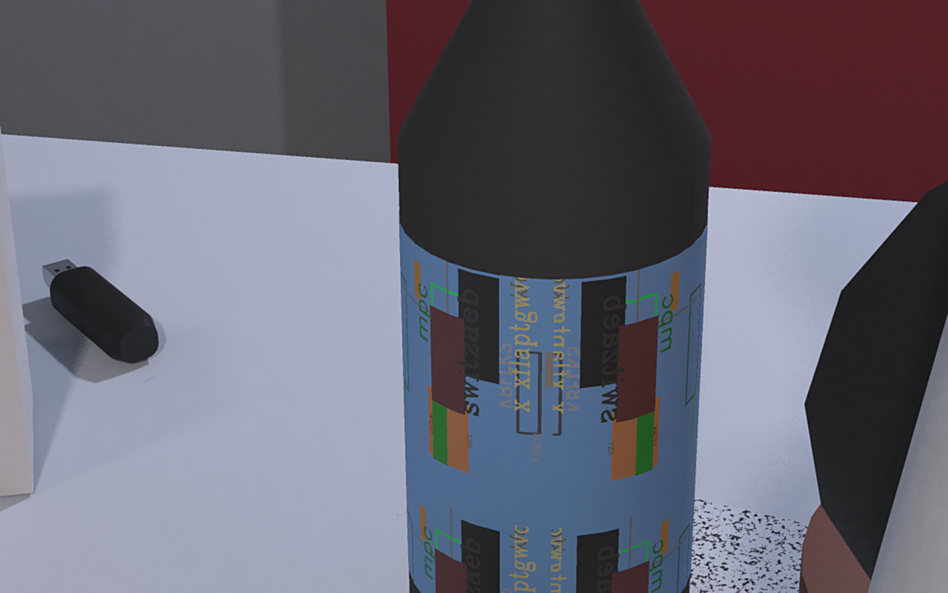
**Find the depth of the plug at pixel [101, 311]. Answer in inches.**
21.2 in or so.

**Need depth of the point at [597, 493] from the camera. Answer in inches.**
Depth: 15.2 in.

**How far from the camera would you say the point at [609, 274] is (inches)?**
It's 14.4 in away.

